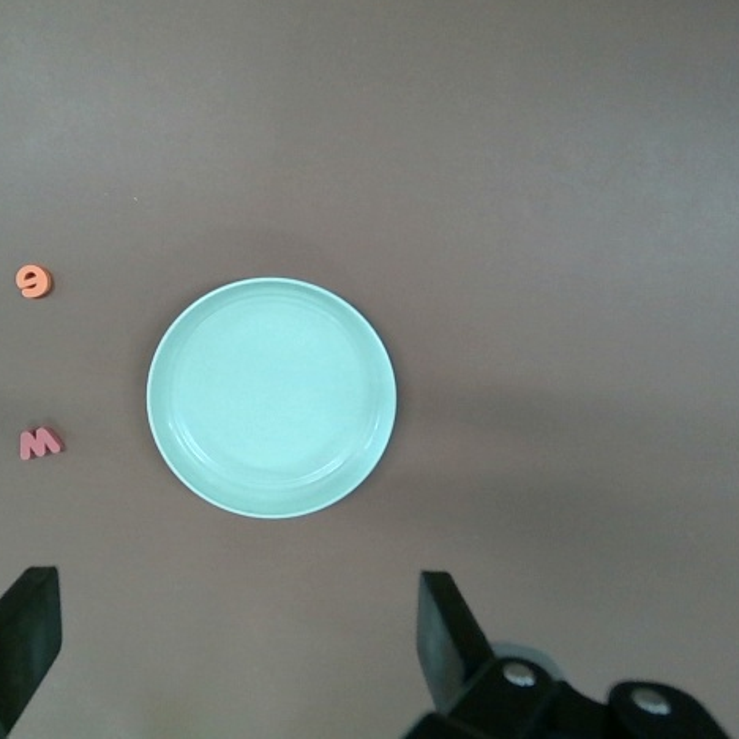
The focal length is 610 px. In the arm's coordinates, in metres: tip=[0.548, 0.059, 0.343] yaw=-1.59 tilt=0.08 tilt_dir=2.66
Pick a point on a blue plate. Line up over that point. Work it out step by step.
Blue plate: at (272, 390)
Where the gripper would land: (281, 359)
Error right in the picture ≈ -0.007 m
Error up in the picture ≈ -0.026 m
Picture right, in the arm's axes = (cos(yaw), sin(yaw)) = (cos(-1.59), sin(-1.59)) = (-0.019, -1.000)
Picture up, in the arm's axes = (-sin(yaw), cos(yaw)) = (1.000, -0.019)
Move = error right × picture right + error up × picture up = -0.007 × (-0.019, -1.000) + (-0.026) × (1.000, -0.019) = (-0.026, 0.007) m
New position = tip + move = (0.548, 0.059) + (-0.026, 0.007) = (0.522, 0.066) m
Length of the move = √((-0.026)² + 0.007²) = 0.027 m
Lined up before moving (within 0.02 m)? 0.027 ≥ 0.02, so no
